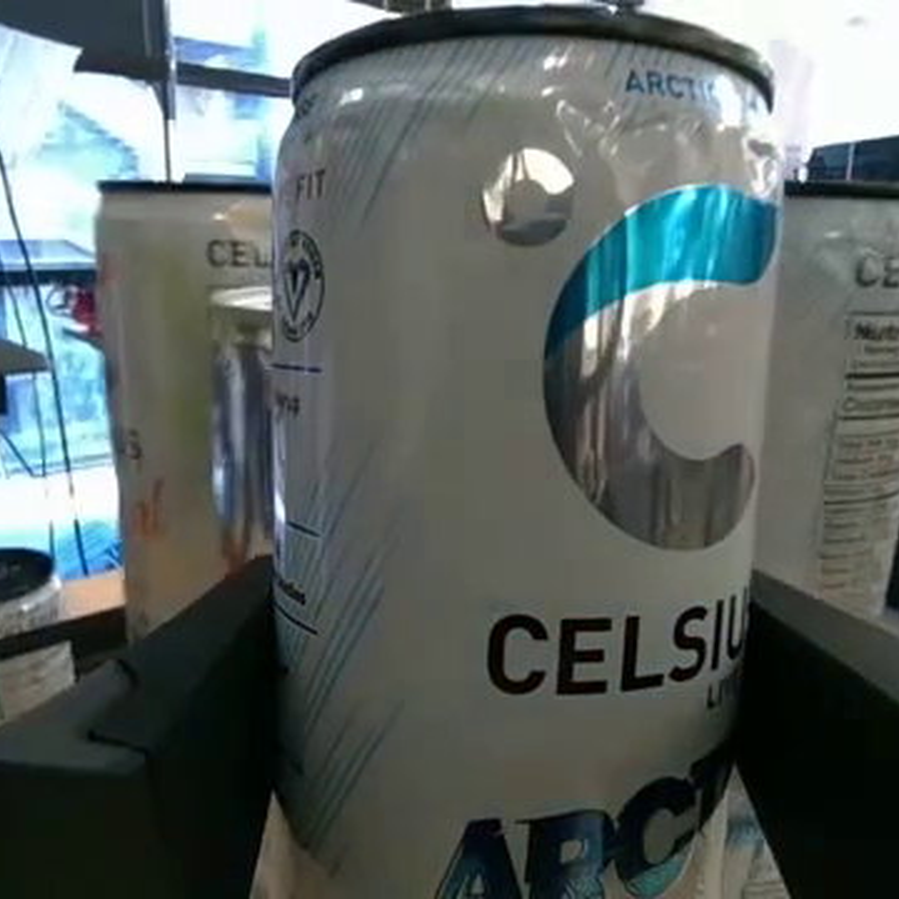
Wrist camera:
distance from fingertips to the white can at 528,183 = 5.8 centimetres
